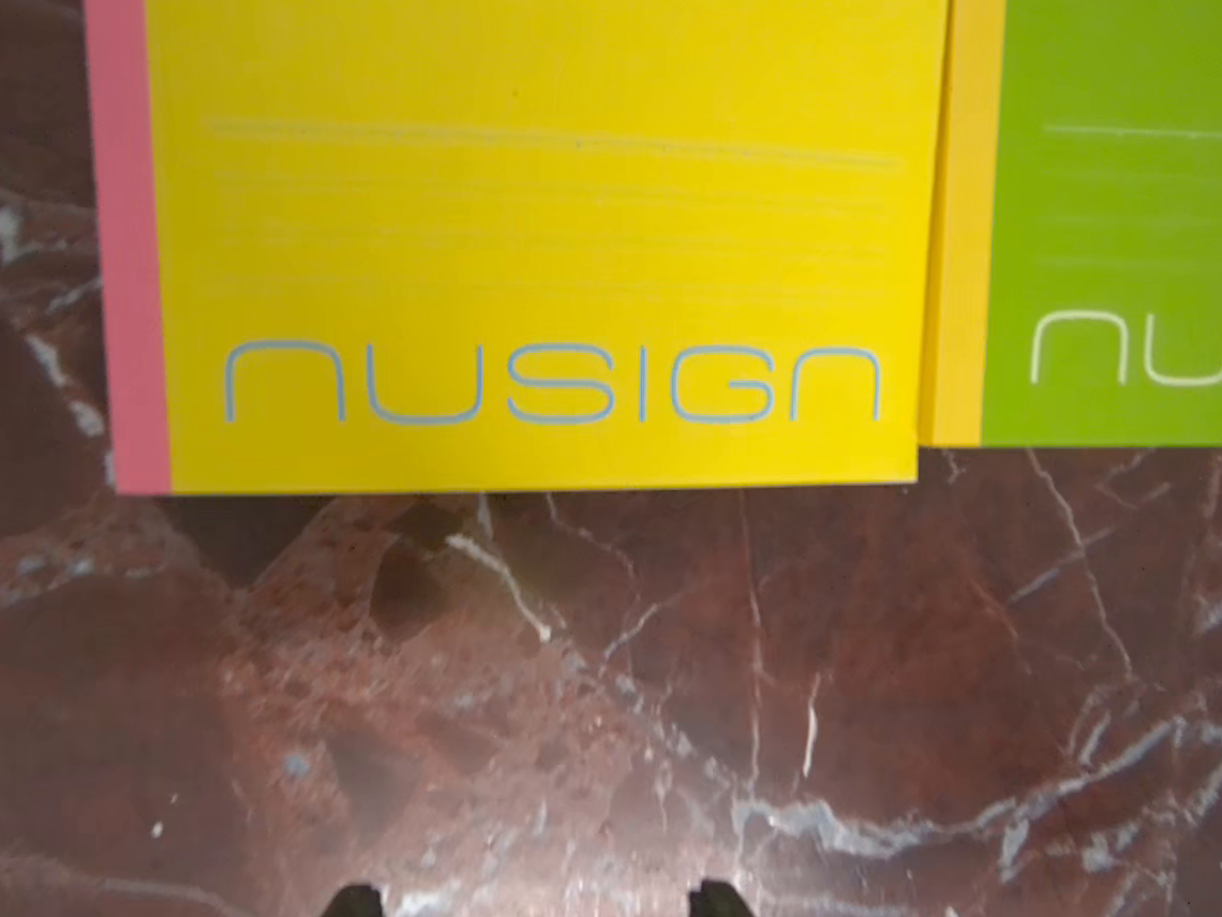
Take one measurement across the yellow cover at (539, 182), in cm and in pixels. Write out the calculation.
Physical span ≈ 13.7 cm
Edge pixels: (153, 182), (929, 182)
Span in pixels = 929 − 153 = 776 px
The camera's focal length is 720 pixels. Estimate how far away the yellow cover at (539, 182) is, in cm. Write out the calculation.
Distance from the camera = focal length × physical span / span in pixels = 720 × 13.7 / 776 = 12.7 cm
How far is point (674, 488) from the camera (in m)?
0.141
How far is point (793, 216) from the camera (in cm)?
13.2
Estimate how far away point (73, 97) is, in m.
0.118
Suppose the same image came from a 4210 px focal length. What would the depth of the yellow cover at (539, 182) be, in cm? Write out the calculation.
Distance from the camera = focal length × physical span / span in pixels = 4210 × 13.7 / 776 = 74.3 cm
